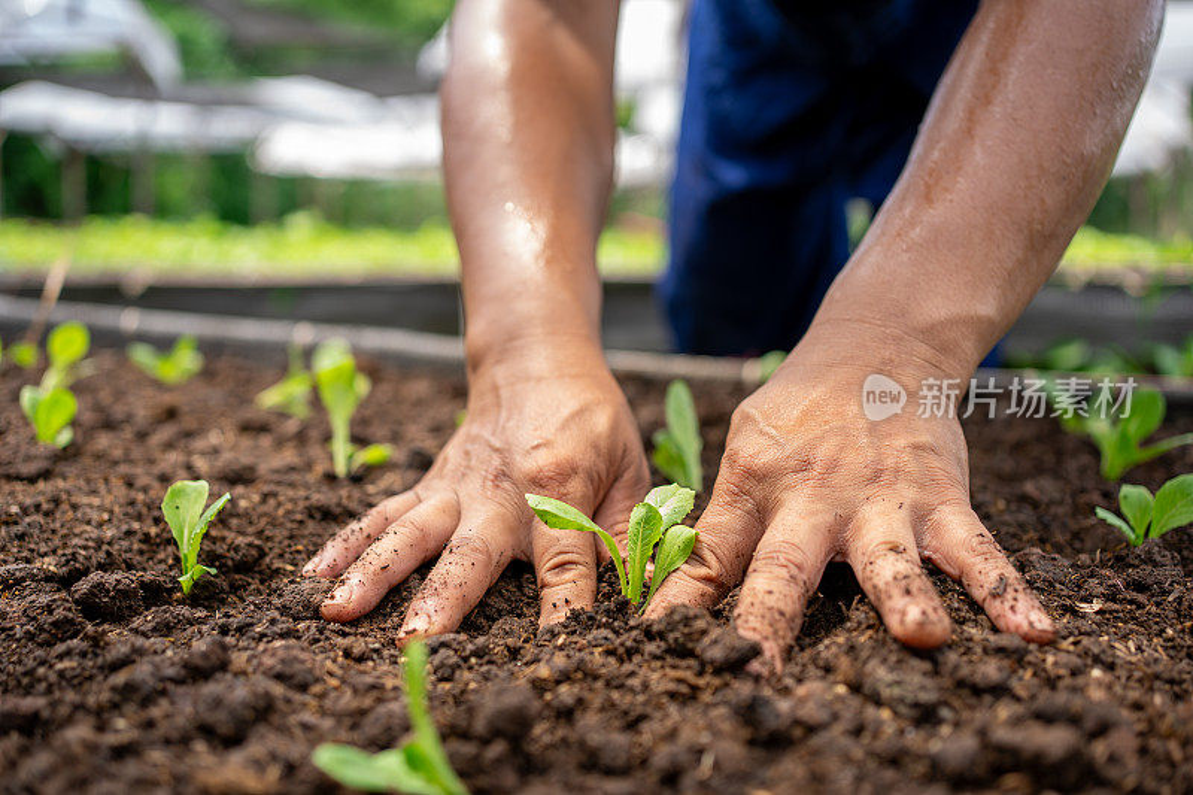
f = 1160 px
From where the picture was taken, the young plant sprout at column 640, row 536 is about 43.0 cm away.
